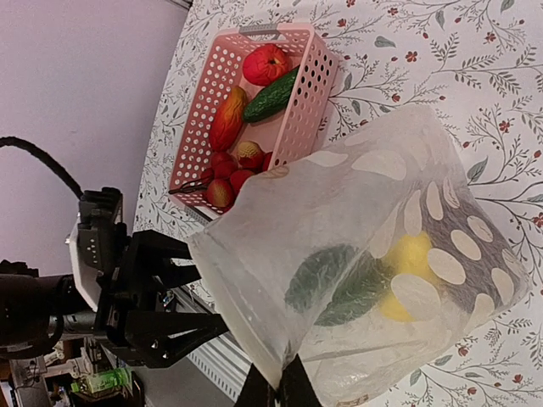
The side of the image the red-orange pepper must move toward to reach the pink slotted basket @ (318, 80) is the right.
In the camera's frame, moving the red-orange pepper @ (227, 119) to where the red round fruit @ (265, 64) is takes 6.2 cm to the right, 6.5 cm up and 6.4 cm back.
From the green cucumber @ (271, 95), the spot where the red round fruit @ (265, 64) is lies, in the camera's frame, 0.8 cm to the left, 4.7 cm up and 0.8 cm back.
